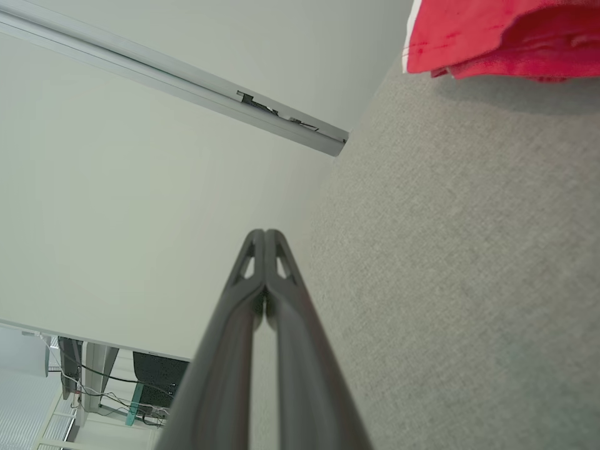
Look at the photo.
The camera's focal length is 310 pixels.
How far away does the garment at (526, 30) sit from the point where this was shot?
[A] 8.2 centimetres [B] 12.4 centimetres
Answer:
[B] 12.4 centimetres
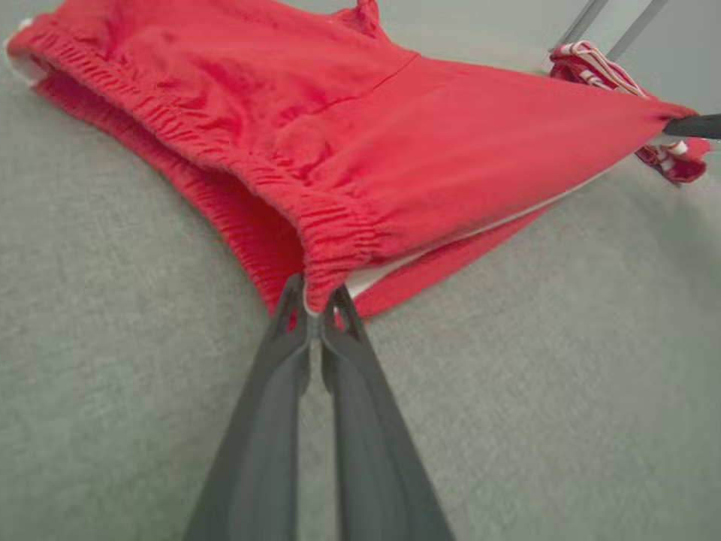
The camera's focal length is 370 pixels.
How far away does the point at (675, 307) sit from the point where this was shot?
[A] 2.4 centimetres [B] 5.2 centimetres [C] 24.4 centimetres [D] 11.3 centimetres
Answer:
[C] 24.4 centimetres
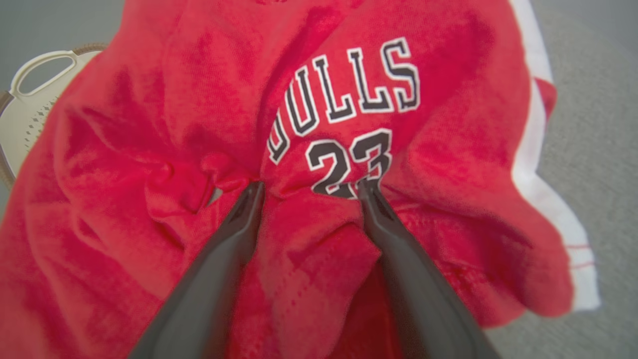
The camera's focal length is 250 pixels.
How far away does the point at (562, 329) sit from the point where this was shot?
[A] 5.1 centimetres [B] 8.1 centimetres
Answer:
[B] 8.1 centimetres
